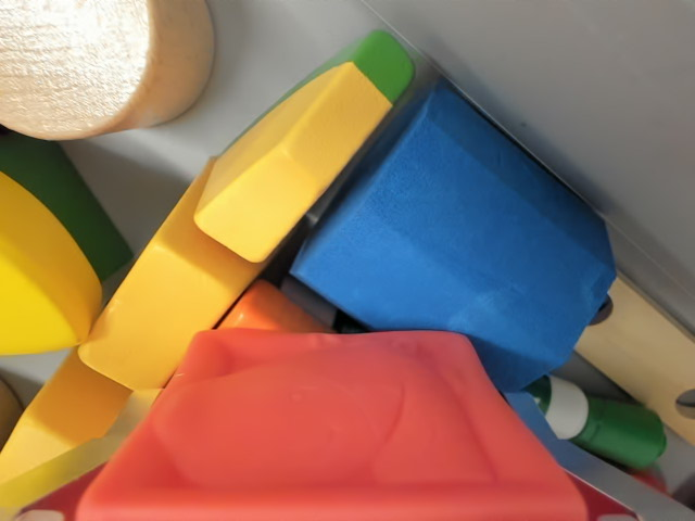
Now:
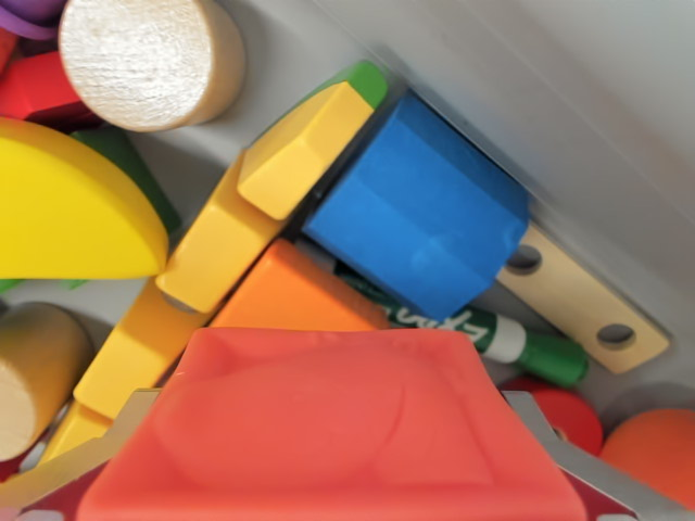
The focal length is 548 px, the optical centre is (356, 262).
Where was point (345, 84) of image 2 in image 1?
[350, 65]
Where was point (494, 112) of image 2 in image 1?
[583, 106]
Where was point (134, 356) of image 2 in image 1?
[54, 452]
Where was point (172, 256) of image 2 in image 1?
[99, 318]
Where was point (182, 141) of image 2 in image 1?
[135, 150]
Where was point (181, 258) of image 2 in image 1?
[113, 320]
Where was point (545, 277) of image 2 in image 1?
[614, 327]
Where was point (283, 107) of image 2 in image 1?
[266, 104]
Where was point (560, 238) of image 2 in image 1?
[637, 277]
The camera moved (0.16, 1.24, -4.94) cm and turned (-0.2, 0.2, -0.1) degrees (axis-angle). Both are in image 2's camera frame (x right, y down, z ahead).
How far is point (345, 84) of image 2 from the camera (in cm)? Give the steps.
Match in image 1: (350, 65)
Lens distortion: small
Without the rotation = (350, 65) rotated by (0.2, -0.2, 0.1) degrees = (348, 63)
Disparity in y = 63 - 84 = -21 px
Pixels from centre = 63 - 262 = -199 px
Depth = (focal length × move down - pixels from centre × move ahead) / disparity = (548 × 1.24 - (-199) × (-4.94)) / (-21) = (679.52 - 983.06) / (-21) = -303.54 / (-21) = 14.5 cm
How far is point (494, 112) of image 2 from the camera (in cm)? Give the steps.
Match in image 1: (583, 106)
Lens distortion: small
Without the rotation = (583, 106) rotated by (0.2, -0.2, 0.1) degrees = (581, 105)
Disparity in x = 581 - 494 = 87 px
Pixels from centre = 581 - 356 = 225 px
Depth = (focal length × move right - pixels from centre × move ahead) / disparity = (548 × 0.16 - 225 × (-4.94)) / 87 = (87.68 - (-1111.5)) / 87 = 1199.18 / 87 = 13.8 cm
